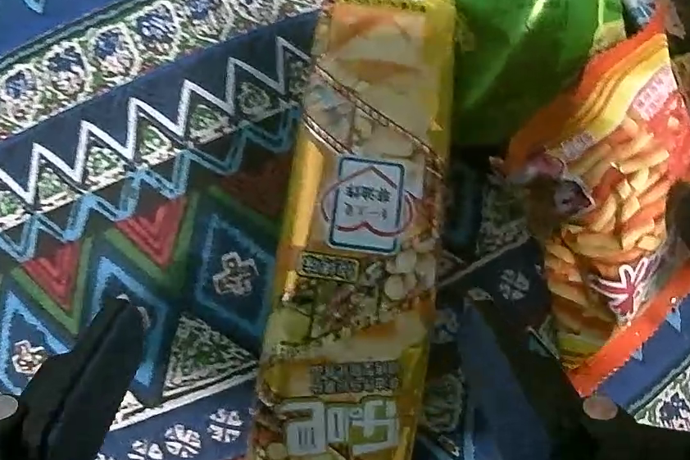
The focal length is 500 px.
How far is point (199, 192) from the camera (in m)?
0.155
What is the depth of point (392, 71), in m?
0.135
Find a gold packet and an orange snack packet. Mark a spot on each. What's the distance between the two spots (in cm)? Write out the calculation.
Gold packet: pixel (344, 348), depth ≈ 11.5 cm
Orange snack packet: pixel (609, 148), depth ≈ 11.2 cm
Difference across the image ≈ 8.4 cm
Depth difference = 11.5 - 11.2 = 0.3 cm
Total distance = √(difference across the image² + depth difference²) = √(8.4² + 0.3²) = 8.4 cm
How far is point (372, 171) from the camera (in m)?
0.127
